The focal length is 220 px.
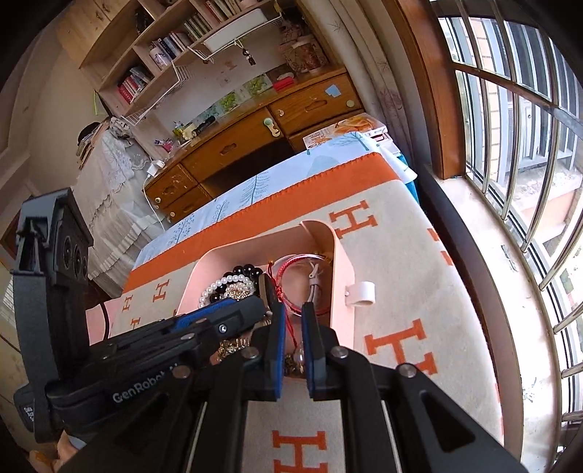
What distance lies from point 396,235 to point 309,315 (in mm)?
138

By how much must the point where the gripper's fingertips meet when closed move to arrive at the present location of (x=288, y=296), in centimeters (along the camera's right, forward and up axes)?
(-0.5, 8.8, -0.9)

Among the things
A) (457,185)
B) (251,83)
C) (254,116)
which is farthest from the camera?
(251,83)

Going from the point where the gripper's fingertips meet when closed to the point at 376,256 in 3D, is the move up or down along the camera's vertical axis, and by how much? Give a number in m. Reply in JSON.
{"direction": "up", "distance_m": 0.031}

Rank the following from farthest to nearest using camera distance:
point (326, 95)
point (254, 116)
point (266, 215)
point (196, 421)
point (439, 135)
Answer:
1. point (254, 116)
2. point (326, 95)
3. point (439, 135)
4. point (266, 215)
5. point (196, 421)

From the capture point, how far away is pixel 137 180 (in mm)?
1099

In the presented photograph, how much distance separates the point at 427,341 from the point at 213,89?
154.8 centimetres

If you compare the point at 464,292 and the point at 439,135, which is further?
the point at 439,135

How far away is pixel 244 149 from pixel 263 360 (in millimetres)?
964

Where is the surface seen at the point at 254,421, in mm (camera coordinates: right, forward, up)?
(-33, 152, -150)

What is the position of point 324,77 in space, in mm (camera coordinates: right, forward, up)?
(116, 631, 637)

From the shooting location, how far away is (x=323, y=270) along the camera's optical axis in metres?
0.197

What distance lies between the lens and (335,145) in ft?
1.191

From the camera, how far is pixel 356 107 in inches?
28.22

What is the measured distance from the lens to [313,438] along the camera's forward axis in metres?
0.124

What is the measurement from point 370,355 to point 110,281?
2285mm

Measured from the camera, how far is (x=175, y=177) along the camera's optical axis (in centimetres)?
97.9

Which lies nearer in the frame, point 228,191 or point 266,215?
point 266,215

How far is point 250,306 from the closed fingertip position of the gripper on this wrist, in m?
0.030

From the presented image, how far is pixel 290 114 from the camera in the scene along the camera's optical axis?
76.0 centimetres

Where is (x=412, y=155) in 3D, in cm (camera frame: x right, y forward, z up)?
(52.6, 80.9, 41.7)

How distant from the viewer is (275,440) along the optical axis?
0.133m

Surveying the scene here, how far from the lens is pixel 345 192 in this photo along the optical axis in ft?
0.882

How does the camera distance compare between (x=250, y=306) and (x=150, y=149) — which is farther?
(x=150, y=149)

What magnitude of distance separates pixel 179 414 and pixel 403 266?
0.188 metres

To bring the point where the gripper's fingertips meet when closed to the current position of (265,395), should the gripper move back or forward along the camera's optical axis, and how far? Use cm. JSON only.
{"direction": "back", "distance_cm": 6.4}

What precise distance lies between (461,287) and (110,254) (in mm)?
1914
